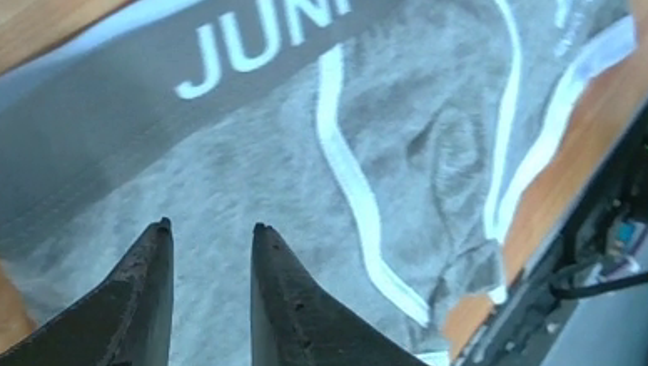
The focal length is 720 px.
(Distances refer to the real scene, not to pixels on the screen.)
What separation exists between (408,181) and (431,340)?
0.10 meters

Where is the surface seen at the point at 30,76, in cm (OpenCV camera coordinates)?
(-6.0, -2.2, 14.2)

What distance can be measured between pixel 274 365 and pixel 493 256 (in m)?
0.28

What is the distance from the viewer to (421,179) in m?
0.28

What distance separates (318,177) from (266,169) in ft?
0.08

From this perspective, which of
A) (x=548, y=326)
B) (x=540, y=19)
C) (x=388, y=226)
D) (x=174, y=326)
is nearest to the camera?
(x=174, y=326)

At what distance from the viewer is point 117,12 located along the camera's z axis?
0.516 ft

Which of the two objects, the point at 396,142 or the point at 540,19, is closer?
the point at 396,142

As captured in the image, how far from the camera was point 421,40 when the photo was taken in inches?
9.83

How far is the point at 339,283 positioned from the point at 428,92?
0.07m

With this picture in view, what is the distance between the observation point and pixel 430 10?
0.818ft

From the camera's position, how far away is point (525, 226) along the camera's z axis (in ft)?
1.39

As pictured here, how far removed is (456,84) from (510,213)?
0.12 m

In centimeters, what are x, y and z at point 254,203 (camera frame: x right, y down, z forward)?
(-2.0, 0.6, 20.8)

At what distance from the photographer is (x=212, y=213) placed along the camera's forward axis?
19.6 centimetres

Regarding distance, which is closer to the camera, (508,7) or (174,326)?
(174,326)

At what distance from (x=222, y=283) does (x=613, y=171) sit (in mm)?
378

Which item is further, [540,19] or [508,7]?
[540,19]

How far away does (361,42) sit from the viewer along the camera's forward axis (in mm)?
224

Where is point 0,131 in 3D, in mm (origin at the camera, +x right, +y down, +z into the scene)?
(-65, -10, 138)

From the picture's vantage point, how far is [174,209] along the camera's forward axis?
18.5 cm

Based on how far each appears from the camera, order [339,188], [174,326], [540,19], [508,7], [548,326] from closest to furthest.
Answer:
1. [174,326]
2. [339,188]
3. [508,7]
4. [540,19]
5. [548,326]

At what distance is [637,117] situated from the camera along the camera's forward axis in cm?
53.8
